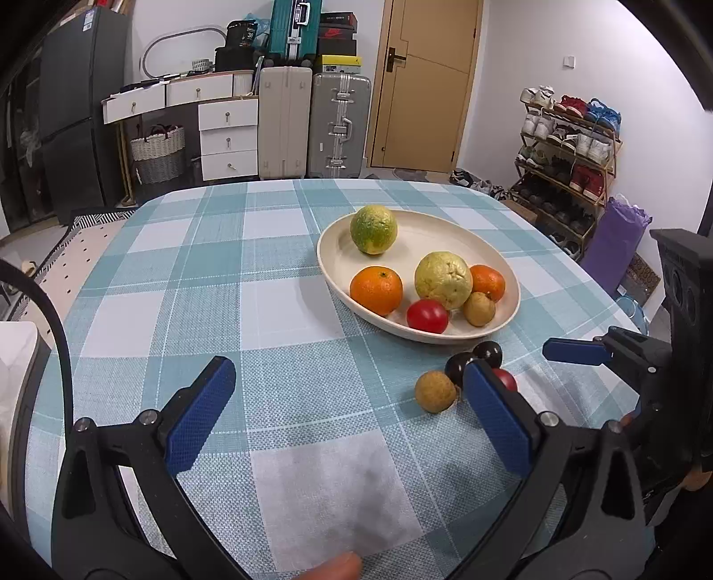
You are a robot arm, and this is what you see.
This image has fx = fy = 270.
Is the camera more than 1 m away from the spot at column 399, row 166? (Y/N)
Y
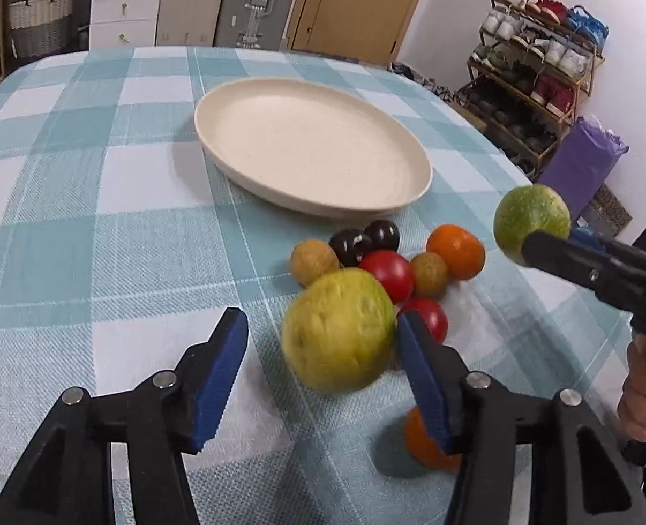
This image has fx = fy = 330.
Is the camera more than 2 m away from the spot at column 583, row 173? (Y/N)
N
